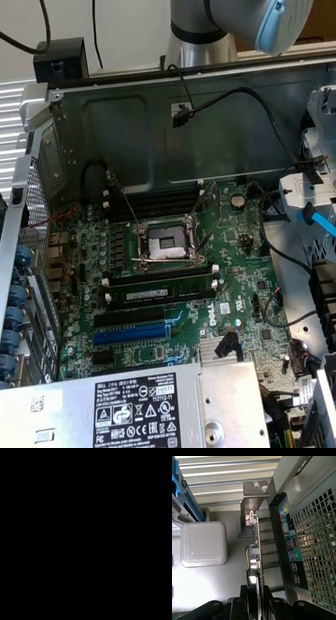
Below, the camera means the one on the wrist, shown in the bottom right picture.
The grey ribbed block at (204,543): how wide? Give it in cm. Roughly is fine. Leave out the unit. 3
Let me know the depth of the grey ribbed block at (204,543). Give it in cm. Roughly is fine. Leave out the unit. 9
